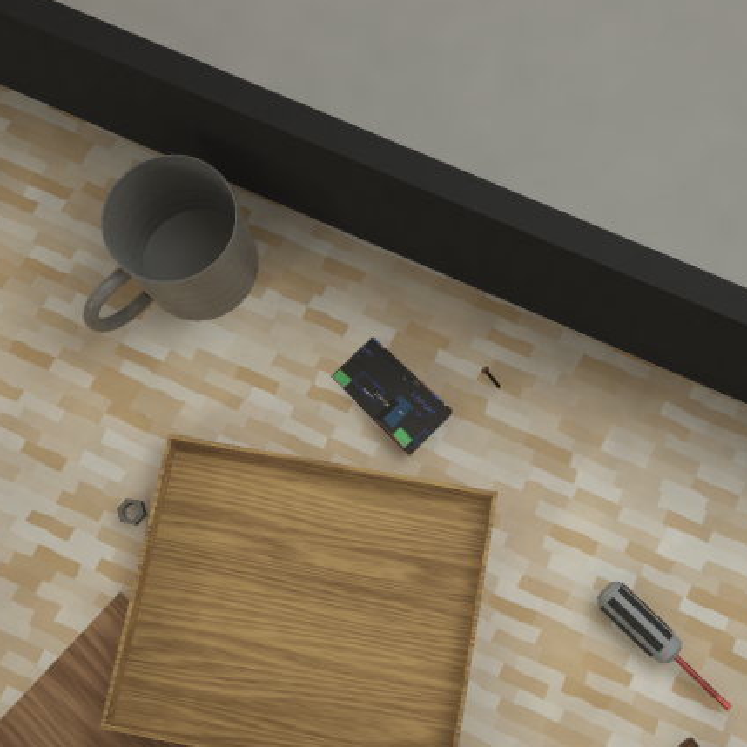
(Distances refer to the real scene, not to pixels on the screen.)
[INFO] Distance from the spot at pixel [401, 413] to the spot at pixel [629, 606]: 19cm
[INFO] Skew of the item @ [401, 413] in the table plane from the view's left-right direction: 46 deg
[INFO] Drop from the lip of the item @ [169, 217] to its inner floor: 9cm
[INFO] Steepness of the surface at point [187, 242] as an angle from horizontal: 0 deg
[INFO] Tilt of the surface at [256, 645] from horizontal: 0 deg
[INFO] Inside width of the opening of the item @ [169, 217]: 8cm
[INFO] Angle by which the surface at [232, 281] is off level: 89 deg
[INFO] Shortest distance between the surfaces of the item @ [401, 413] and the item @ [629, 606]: 15cm
